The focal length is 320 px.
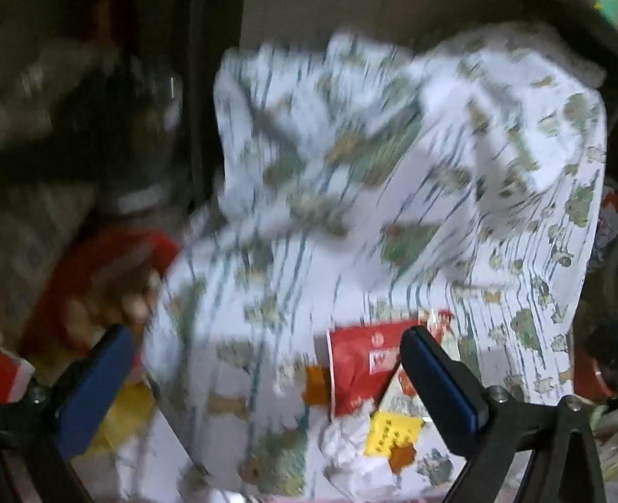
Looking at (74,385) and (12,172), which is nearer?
(74,385)

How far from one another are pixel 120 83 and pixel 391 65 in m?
0.38

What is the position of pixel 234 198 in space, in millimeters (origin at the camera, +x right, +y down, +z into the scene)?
(-97, -70, 401)

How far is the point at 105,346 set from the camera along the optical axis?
0.08 metres

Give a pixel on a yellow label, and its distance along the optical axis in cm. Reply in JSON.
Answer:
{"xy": [394, 433], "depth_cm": 26.8}

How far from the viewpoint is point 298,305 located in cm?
35.8

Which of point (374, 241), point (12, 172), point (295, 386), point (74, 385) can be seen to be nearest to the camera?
point (74, 385)

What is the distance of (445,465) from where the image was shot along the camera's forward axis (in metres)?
0.27

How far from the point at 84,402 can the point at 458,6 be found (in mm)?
828

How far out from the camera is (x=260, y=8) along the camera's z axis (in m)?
0.52

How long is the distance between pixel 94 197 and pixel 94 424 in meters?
0.46

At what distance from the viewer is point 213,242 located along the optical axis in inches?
12.00

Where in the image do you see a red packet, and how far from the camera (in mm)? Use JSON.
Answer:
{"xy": [360, 363], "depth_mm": 280}

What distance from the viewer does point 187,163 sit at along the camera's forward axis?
1.651 ft

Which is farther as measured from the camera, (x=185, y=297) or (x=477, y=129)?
(x=185, y=297)

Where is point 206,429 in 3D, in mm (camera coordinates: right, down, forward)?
(-91, 171, 252)

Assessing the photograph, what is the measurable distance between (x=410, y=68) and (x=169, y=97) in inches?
13.42

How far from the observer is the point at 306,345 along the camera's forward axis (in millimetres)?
336

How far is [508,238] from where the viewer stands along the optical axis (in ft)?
1.38
